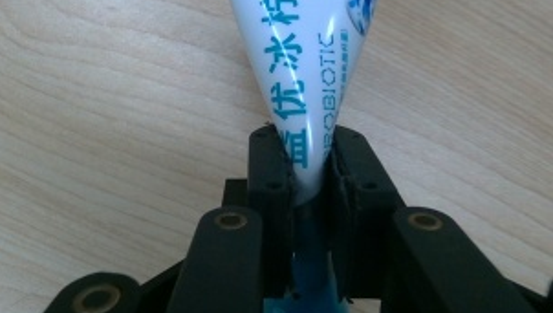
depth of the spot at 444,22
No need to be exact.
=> The depth is 15 centimeters.
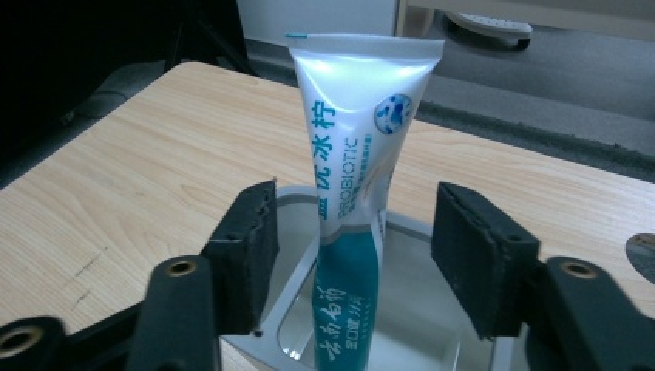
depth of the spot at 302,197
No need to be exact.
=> The depth is 17 centimeters.
